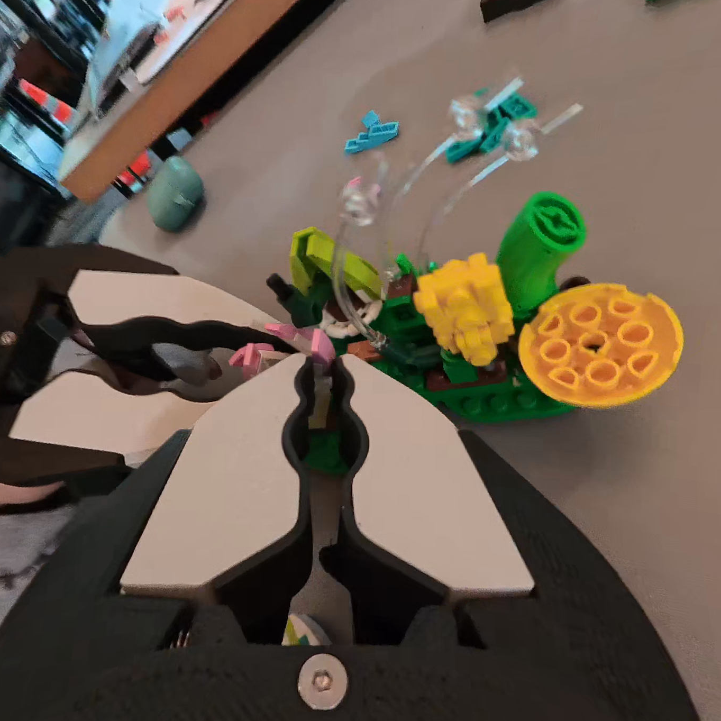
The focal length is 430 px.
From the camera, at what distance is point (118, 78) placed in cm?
42.3

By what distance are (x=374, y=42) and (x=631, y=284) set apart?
10.40 inches

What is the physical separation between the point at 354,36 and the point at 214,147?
0.141 metres

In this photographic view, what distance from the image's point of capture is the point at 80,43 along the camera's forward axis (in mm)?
3575

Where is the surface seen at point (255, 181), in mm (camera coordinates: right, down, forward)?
(-77, -126, 307)

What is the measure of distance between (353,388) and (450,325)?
0.029 metres

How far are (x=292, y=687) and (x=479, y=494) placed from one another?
0.153 ft

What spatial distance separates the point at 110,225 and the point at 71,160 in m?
0.075

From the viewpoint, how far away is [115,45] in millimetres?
467

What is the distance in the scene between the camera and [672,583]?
4.07 inches

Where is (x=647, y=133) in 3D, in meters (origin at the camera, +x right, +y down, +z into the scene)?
(0.101, -0.080, 0.167)

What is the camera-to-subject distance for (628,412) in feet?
0.413

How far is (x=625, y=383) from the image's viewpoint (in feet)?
0.337

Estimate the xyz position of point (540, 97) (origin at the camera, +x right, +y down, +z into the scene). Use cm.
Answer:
(7.8, -11.4, 20.3)

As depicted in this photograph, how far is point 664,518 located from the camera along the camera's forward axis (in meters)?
0.110

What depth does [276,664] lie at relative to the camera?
0.048 m

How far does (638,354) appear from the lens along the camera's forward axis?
10.2 centimetres
